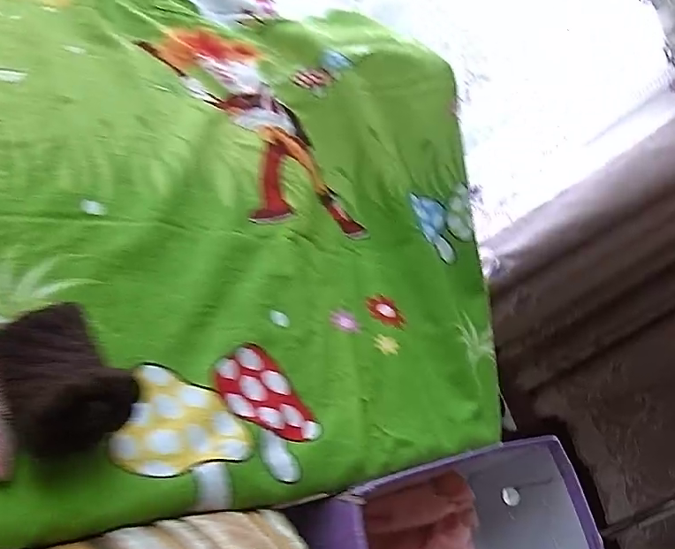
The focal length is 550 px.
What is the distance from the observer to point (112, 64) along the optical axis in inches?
14.26

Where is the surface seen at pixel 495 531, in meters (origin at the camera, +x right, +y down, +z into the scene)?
(0.162, 0.249, 0.485)

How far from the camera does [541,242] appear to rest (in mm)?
1118

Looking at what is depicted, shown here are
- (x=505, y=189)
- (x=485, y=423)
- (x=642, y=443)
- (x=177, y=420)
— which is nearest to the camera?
(x=177, y=420)

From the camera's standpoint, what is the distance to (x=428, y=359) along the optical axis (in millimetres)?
391

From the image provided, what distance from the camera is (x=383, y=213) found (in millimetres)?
447

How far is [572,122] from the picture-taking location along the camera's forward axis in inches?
42.19

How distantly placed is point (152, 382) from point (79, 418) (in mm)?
61

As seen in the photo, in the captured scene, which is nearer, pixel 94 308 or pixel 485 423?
pixel 94 308

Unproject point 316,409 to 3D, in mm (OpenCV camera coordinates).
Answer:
(-11, 71, 281)

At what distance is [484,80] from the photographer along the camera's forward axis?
86.5 centimetres

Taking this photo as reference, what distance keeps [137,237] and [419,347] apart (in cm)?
21.5

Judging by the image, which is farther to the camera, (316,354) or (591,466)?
(591,466)

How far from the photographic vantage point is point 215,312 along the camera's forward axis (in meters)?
0.275

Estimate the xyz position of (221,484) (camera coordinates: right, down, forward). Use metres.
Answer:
(-0.048, 0.085, 0.207)

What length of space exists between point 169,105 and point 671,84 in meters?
1.132

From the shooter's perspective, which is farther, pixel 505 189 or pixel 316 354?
pixel 505 189

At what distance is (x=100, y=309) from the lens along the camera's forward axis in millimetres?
228

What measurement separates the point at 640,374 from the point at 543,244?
83.9cm

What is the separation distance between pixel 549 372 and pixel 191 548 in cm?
178.4

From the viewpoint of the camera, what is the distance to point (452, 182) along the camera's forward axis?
476 mm

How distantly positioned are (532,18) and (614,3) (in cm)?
16.3

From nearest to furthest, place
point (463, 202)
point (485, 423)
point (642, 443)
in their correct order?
point (485, 423) → point (463, 202) → point (642, 443)
